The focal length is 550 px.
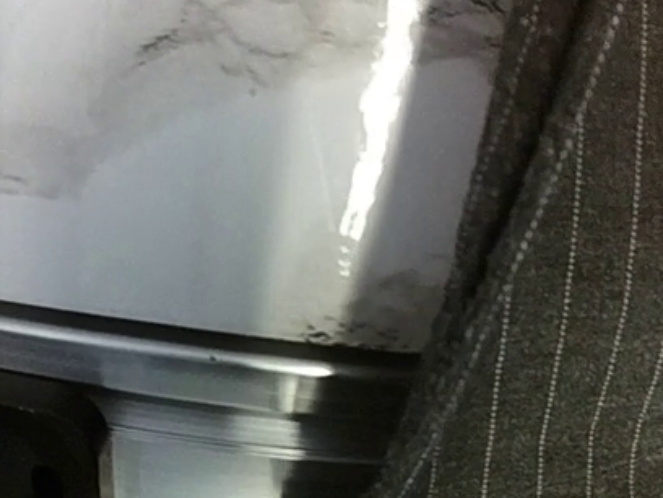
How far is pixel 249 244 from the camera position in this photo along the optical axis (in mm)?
83

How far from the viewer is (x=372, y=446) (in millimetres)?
94

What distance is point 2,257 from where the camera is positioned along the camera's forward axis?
7.9 centimetres

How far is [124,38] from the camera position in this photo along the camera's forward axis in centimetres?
7.3

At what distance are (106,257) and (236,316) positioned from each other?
0.023 m

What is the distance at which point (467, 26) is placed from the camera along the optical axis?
0.078 metres

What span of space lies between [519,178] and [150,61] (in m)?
0.058

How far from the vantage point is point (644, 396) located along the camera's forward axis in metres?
0.091

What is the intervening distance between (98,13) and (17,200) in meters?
0.032

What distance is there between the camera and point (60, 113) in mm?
75

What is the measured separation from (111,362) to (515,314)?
0.221 ft

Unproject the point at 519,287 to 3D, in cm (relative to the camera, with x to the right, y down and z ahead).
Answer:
(3.0, 0.6, 8.4)

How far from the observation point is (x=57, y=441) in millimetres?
84

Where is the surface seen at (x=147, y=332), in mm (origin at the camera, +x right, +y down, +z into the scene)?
(-30, 13, 85)

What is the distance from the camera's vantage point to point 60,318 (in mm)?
83

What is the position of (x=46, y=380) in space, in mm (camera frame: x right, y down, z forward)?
(-51, 23, 86)

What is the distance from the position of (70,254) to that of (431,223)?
57 mm

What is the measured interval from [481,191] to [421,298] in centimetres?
2.0
